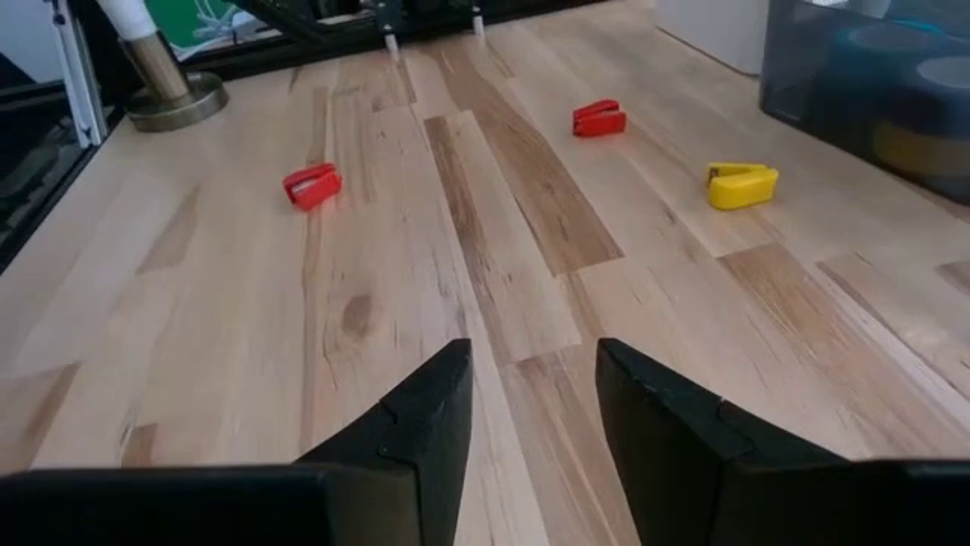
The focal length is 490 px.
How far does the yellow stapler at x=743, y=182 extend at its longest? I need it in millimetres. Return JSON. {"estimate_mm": 39}
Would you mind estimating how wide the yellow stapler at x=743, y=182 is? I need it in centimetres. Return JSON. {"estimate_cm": 3}
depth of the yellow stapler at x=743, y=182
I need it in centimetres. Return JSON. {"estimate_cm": 29}
